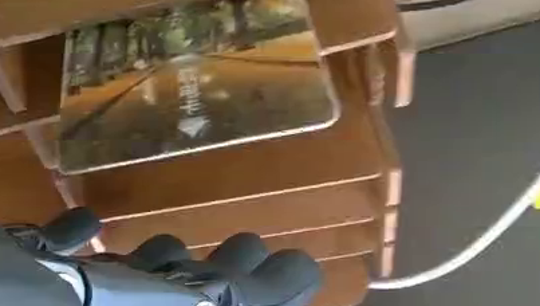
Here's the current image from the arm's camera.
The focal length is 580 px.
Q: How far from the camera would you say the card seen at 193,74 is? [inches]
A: ~4.6 inches
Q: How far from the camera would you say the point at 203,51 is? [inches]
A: ~4.7 inches
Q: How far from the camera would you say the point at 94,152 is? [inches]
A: ~4.2 inches
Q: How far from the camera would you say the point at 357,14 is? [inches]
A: ~5.7 inches
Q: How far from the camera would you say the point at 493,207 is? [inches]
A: ~12.4 inches
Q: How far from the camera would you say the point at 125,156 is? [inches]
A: ~4.2 inches
